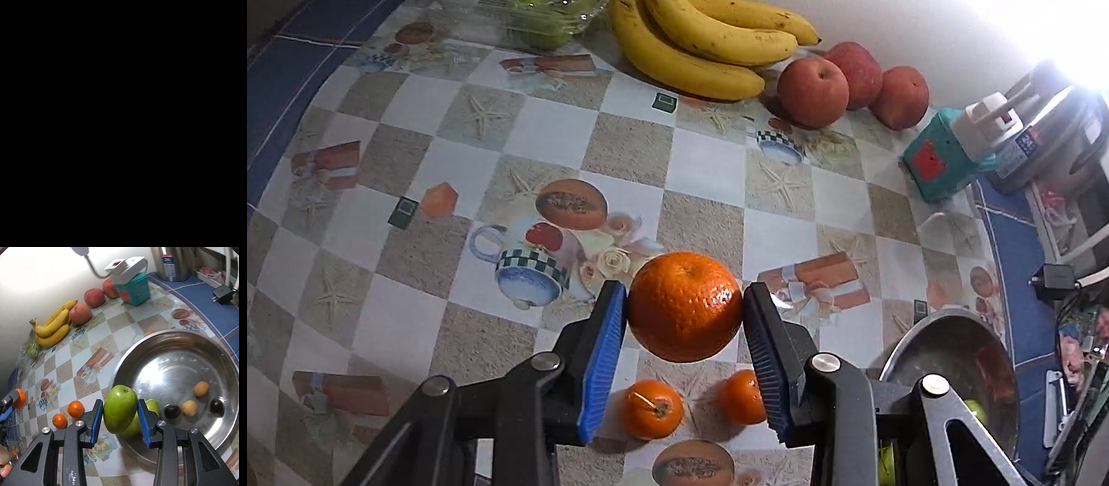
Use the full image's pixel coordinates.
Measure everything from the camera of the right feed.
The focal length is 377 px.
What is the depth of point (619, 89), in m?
0.34
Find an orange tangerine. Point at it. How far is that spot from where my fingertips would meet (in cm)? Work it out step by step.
Where the fingertips would meet: at (679, 289), depth ≈ 13.1 cm
Orange tangerine: at (684, 306), depth ≈ 10.5 cm
Ahead = object depth − fingertip depth = 10.5 − 13.1 = -2.6 cm
Right of the fingertips ≈ 0.2 cm
Down from the fingertips ≈ -0.2 cm
Total distance = √(ahead² + right² + down²) = √((-2.6)² + 0.2² + (-0.2)²) = 2.6 cm
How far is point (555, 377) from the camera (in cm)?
7.0
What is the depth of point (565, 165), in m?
0.28
